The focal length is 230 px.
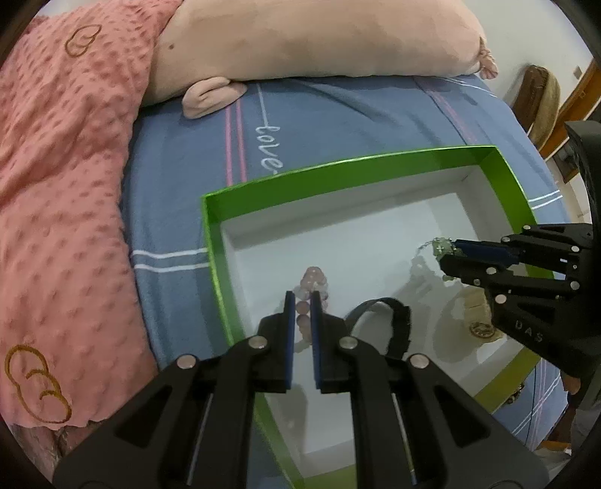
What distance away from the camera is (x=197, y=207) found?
0.20m

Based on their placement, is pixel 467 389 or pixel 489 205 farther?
pixel 489 205

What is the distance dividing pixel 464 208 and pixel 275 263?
0.22 meters

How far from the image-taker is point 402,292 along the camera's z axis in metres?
0.18

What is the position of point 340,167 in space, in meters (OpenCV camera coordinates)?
(0.026, -0.046, 0.141)

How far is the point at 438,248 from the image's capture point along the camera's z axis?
167 mm

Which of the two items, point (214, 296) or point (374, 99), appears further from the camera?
point (374, 99)

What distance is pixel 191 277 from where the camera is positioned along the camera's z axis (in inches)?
7.16

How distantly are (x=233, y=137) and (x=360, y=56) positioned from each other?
0.671 ft

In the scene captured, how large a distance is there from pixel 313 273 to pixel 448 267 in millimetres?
107

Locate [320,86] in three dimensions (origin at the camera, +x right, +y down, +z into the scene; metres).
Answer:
(0.027, -0.207, 0.264)

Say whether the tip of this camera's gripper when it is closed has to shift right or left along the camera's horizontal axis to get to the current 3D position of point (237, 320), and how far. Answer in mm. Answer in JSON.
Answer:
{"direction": "left", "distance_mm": 36}

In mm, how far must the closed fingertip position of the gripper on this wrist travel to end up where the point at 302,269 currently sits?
58

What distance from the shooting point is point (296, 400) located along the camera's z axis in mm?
151

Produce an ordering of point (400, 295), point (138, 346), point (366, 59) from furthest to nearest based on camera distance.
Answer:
point (366, 59), point (400, 295), point (138, 346)

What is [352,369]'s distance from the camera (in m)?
0.07

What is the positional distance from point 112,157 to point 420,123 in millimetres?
386

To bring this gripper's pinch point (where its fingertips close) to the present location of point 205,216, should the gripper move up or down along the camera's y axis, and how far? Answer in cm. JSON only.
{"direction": "up", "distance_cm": 4.8}

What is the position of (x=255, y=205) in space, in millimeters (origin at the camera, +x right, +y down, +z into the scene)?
(-30, -23, 152)

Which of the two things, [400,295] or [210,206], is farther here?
[400,295]

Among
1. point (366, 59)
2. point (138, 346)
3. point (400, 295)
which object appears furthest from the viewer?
point (366, 59)

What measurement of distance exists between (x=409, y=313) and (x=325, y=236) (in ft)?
0.31

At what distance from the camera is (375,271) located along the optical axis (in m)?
0.19

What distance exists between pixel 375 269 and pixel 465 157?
0.466ft

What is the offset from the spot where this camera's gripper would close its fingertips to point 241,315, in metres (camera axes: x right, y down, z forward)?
(-0.038, 0.014, 0.012)

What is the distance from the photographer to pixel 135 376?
0.11 m

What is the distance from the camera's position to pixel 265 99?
0.848ft
